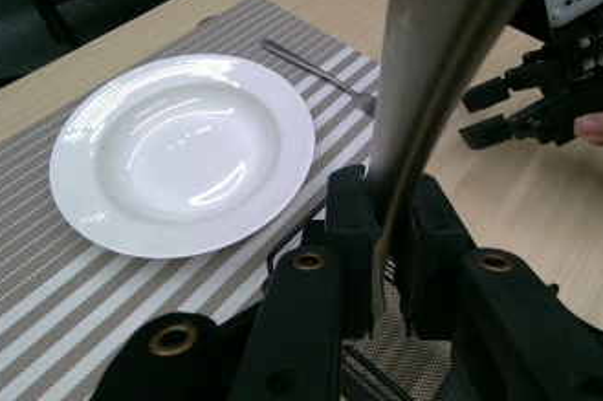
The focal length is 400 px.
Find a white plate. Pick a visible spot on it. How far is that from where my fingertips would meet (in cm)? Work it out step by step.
Where the fingertips would meet: pixel (382, 204), depth ~ 11.2 cm
White plate: pixel (182, 154), depth ~ 35.3 cm
Ahead = object depth - fingertip depth = 35.3 - 11.2 = 24.1 cm
Right of the fingertips ~ -15.5 cm
Down from the fingertips ~ -3.0 cm
Total distance = sqrt(ahead**2 + right**2 + down**2) = sqrt(24.1**2 + (-15.5)**2 + (-3.0)**2) = 28.8 cm
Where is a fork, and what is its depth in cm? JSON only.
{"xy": [319, 74], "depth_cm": 42.6}
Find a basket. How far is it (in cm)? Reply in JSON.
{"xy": [367, 374], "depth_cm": 27.0}
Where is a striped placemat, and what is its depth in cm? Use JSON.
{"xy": [41, 271], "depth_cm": 29.6}
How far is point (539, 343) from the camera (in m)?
0.053
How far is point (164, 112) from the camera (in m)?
0.368
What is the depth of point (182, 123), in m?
0.370
